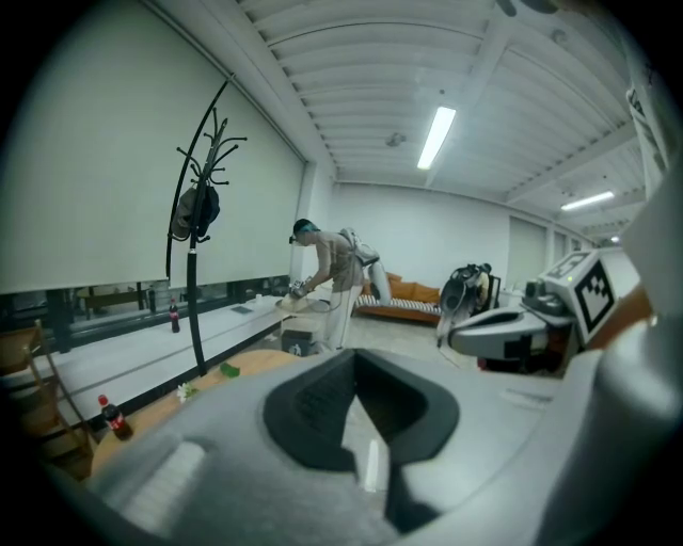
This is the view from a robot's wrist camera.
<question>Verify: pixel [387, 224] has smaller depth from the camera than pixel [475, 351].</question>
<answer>No</answer>
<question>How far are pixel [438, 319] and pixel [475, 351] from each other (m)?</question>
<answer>2.84 m</answer>
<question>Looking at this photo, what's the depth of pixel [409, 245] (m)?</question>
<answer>3.09 m</answer>
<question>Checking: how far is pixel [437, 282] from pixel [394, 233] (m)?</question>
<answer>1.31 m</answer>
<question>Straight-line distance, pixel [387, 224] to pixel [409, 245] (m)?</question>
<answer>0.61 m</answer>
